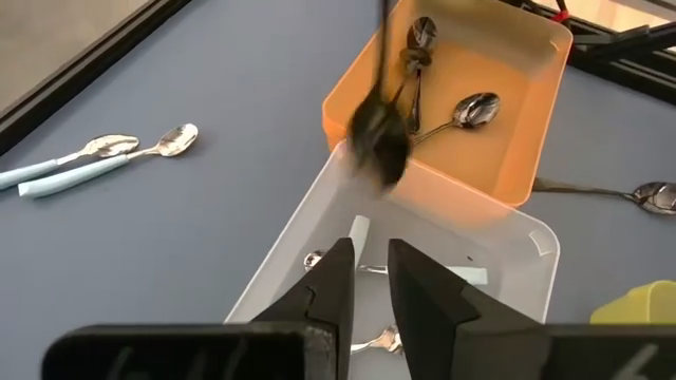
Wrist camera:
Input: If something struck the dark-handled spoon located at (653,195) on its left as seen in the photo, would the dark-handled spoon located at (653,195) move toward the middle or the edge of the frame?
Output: The edge
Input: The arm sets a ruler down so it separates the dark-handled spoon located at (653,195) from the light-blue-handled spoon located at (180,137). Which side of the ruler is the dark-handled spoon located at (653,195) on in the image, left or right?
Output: Right
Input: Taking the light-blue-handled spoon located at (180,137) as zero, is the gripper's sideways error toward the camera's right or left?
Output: Right
